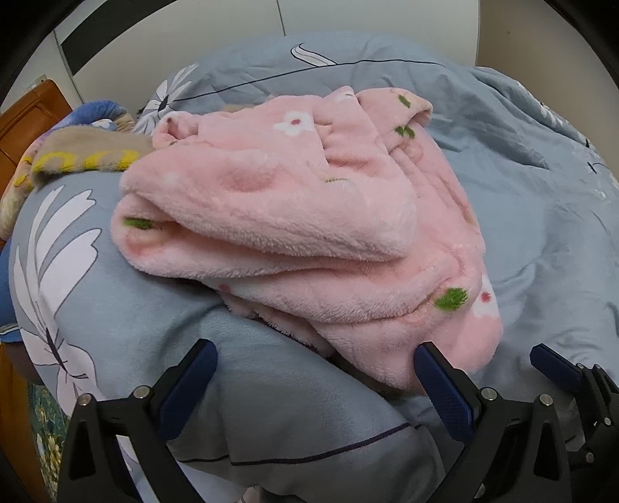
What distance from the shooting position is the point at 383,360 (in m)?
0.093

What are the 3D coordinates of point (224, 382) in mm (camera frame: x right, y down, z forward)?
(-37, 47, 89)

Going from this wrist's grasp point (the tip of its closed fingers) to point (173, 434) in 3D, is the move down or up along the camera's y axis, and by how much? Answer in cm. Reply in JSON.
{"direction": "down", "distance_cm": 2.1}

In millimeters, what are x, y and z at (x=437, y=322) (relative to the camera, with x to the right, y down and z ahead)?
(52, 21, 87)

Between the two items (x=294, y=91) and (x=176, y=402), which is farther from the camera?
(x=294, y=91)

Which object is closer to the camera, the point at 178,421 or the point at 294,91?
the point at 178,421

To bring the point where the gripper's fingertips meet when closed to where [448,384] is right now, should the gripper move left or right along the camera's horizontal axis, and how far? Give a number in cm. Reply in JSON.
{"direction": "right", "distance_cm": 4.8}

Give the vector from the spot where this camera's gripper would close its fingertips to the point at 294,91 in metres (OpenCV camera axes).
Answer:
(-0.026, -0.314, 0.160)

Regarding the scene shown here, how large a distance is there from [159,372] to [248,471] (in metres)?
0.056

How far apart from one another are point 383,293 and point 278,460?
7.6 centimetres

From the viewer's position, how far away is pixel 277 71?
28.0cm

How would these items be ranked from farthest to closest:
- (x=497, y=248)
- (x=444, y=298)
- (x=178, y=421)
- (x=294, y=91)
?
(x=294, y=91)
(x=497, y=248)
(x=444, y=298)
(x=178, y=421)

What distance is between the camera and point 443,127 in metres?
0.287

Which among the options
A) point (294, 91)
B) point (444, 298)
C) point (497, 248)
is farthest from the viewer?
point (294, 91)

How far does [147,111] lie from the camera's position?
342mm

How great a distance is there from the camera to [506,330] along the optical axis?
0.144 metres

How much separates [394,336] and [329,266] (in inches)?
1.49

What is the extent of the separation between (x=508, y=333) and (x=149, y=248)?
246 mm

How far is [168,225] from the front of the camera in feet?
0.271

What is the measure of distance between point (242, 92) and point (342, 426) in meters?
0.430

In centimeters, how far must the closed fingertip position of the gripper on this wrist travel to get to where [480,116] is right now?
41.2

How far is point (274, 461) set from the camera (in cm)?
6.9

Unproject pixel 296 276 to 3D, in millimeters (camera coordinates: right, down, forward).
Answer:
(-6, 2, 87)

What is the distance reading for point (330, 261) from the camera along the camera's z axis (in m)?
0.084

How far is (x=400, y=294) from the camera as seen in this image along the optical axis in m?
0.082

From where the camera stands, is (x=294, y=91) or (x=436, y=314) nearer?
(x=436, y=314)

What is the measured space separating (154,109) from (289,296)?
21.85 inches
